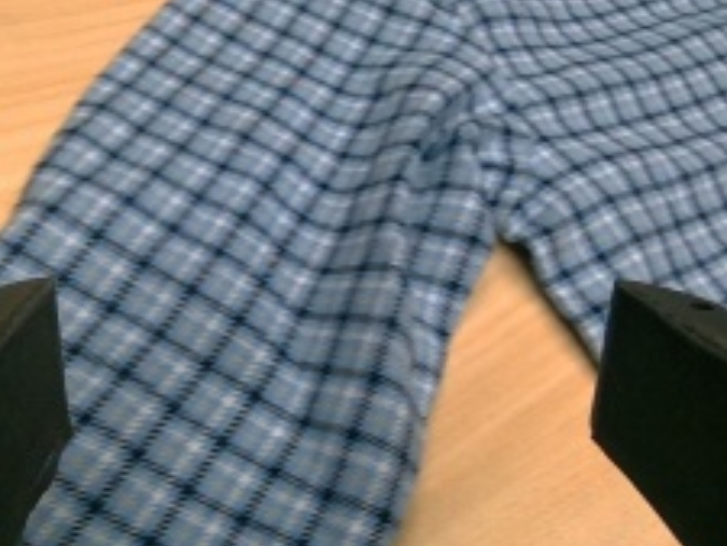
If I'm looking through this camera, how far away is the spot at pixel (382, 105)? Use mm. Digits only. 176
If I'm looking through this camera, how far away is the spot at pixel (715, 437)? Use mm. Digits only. 79
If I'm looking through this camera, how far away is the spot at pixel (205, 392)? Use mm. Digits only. 127
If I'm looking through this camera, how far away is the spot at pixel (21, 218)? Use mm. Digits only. 132
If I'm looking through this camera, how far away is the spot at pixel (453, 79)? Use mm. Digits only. 178
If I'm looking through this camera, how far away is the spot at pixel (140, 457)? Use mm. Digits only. 116
